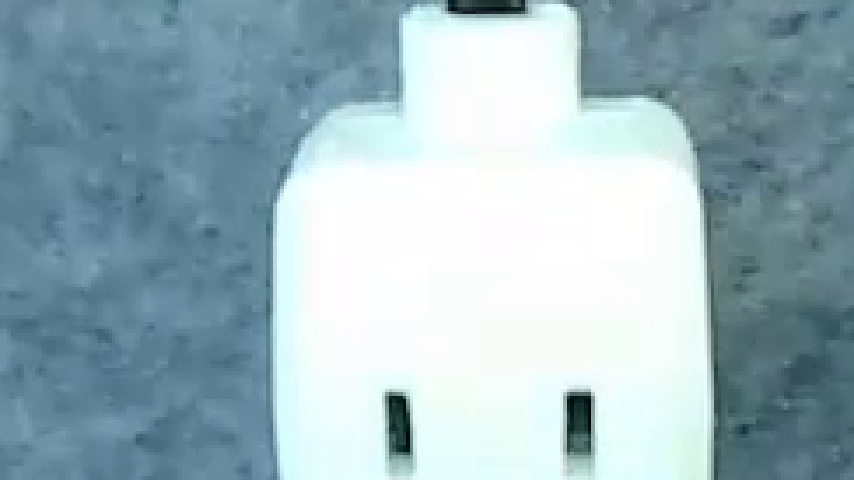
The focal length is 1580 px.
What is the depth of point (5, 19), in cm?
14.2
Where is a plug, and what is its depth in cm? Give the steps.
Location: (495, 373)
Opposite edges: (274, 397), (712, 397)
Size in the image = 712 - 274 = 438 px
Real size ≈ 3.4 cm
Depth = focal length × real size / size in the image = 1580 × 3.4 / 438 = 12.3 cm
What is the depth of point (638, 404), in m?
0.122
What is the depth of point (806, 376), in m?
0.169
